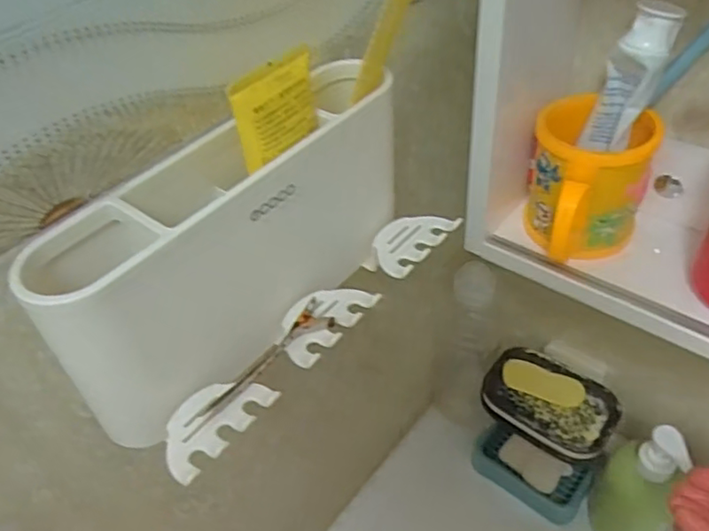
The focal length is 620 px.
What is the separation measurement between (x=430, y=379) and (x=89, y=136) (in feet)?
1.79

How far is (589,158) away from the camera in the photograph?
0.42m

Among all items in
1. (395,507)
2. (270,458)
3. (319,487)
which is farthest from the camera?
(395,507)

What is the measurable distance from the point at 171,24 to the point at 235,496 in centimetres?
36.6

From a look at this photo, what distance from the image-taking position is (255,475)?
0.51m

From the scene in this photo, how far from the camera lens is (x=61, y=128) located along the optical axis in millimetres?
255

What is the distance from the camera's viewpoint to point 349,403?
2.011 feet

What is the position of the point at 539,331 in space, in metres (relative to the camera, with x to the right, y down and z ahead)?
(0.200, 0.072, 0.679)

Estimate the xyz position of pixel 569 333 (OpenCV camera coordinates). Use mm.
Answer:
(226, 71, 660)

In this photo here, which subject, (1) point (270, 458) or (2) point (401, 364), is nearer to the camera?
(1) point (270, 458)

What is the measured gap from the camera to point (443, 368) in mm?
731

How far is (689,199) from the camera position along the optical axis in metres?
0.47

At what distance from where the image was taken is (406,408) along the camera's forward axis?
73.0cm

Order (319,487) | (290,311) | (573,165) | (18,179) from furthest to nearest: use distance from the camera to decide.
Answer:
(319,487), (573,165), (290,311), (18,179)

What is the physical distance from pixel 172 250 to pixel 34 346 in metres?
0.09

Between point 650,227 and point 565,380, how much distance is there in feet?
0.72

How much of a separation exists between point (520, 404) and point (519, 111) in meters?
0.31

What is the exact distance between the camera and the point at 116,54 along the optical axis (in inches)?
10.41

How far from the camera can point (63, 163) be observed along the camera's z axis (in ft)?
0.86

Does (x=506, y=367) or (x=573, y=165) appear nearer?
(x=573, y=165)

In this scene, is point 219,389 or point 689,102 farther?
point 689,102

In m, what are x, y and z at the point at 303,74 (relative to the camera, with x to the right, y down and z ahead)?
(-0.025, -0.092, 0.298)

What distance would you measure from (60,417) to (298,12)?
24.6cm
